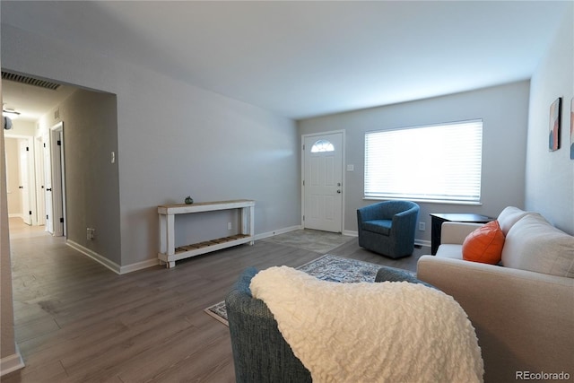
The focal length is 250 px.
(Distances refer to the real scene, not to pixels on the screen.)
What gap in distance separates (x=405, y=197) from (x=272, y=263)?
2660 millimetres

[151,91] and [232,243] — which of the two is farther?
[232,243]

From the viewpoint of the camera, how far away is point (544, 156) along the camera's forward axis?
2.39 meters

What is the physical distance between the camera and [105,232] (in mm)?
3205

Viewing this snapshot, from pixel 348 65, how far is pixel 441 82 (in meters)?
1.47

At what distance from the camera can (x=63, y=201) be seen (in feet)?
14.8

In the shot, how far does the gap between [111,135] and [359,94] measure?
347cm

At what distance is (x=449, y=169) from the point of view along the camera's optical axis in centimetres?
396

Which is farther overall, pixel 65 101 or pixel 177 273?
pixel 65 101

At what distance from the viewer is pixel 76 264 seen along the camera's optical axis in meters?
3.24

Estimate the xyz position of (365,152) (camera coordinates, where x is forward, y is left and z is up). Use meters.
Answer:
(4.74, -1.50, 0.74)

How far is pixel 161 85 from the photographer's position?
128 inches

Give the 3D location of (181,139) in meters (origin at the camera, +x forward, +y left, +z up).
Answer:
(3.49, 1.49, 0.73)

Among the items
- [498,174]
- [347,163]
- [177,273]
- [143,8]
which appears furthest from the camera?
[347,163]

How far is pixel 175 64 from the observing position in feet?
9.60

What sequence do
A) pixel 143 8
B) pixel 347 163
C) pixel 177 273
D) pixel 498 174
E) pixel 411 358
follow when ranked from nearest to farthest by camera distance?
pixel 411 358, pixel 143 8, pixel 177 273, pixel 498 174, pixel 347 163

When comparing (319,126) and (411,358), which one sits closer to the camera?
(411,358)

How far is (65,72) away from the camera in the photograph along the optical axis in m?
2.49

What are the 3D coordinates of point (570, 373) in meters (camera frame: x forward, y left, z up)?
(1.04, -1.19, -0.76)

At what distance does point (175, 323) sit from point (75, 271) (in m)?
1.97

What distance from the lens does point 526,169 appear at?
3.26 m

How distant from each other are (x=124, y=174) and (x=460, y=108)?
4802 mm

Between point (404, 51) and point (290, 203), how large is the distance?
3553 mm
